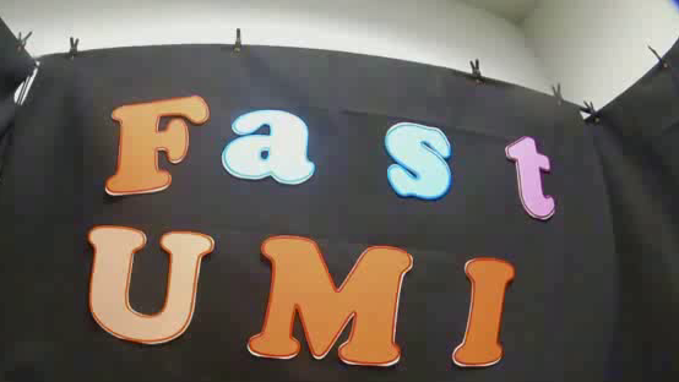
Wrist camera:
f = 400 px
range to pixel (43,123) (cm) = 92.8
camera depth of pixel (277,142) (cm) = 101.0
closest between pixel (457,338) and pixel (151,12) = pixel (457,338)
